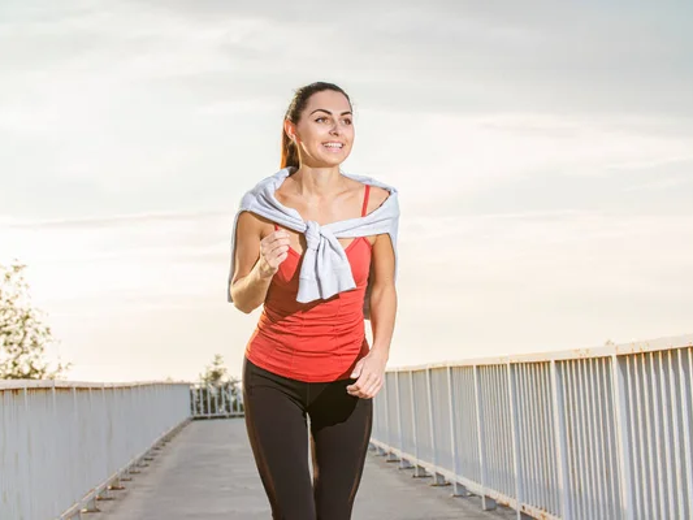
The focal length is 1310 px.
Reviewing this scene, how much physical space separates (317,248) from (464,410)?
333 inches

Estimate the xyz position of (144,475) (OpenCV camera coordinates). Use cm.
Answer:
(-270, 288, 1754)

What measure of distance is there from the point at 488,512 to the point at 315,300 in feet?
24.2

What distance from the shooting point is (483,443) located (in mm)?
11753

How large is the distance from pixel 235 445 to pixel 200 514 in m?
12.2

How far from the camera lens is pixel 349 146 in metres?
4.47

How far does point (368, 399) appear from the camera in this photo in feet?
14.8

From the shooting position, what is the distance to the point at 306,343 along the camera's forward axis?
14.5 ft

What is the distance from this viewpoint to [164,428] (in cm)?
2646

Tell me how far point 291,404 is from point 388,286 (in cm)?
53

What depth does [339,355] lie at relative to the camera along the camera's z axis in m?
4.45

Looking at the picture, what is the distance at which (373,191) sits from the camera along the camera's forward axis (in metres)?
4.55

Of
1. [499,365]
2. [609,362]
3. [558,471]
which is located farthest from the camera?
[499,365]

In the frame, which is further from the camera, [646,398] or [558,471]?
[558,471]

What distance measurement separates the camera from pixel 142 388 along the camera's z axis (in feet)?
66.8

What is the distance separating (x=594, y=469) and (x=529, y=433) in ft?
5.84

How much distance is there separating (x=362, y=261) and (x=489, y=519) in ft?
22.3

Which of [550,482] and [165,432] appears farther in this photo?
[165,432]

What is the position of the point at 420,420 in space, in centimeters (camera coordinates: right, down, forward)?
(88, 191, 1558)

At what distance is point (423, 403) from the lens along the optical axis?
50.7 feet

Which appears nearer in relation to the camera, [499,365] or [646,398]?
[646,398]

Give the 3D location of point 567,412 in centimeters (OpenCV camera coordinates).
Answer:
(147, 102, 872)

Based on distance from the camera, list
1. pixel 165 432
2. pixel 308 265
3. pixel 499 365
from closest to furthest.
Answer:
pixel 308 265, pixel 499 365, pixel 165 432
